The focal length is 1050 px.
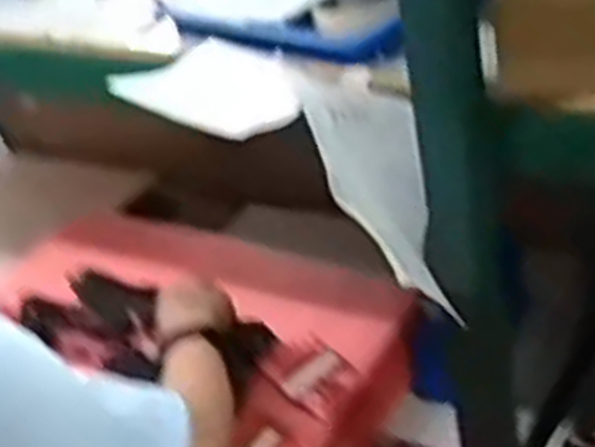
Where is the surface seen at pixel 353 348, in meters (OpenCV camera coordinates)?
(0.060, 0.130, 1.105)

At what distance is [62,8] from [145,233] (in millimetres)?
351

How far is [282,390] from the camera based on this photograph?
3.308 ft

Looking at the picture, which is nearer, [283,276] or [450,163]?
[450,163]

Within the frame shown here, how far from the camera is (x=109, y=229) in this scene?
1289 mm

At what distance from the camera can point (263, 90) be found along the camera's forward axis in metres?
0.800

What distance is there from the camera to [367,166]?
0.803m

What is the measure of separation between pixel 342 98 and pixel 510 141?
0.434 feet

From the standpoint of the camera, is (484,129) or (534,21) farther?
(484,129)

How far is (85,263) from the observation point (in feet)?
4.011

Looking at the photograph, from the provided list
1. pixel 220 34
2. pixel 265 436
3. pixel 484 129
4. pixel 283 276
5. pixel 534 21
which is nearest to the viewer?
pixel 534 21

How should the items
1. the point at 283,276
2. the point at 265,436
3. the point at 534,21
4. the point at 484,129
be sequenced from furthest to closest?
the point at 283,276 > the point at 265,436 > the point at 484,129 > the point at 534,21

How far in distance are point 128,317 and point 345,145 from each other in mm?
444

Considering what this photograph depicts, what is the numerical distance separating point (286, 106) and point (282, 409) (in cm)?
34.5

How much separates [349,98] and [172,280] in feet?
1.496

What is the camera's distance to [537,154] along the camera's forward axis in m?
0.759

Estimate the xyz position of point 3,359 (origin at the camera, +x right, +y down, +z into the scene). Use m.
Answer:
(-0.190, 0.088, 0.691)

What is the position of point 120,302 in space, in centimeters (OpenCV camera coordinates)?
(-19.4, 8.7, 117.2)

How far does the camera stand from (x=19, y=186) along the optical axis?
68.91 inches

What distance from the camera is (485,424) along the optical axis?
3.063 feet

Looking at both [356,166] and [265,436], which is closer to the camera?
[356,166]

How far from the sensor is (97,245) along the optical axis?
1.268 m

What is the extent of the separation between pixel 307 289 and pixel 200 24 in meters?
0.484
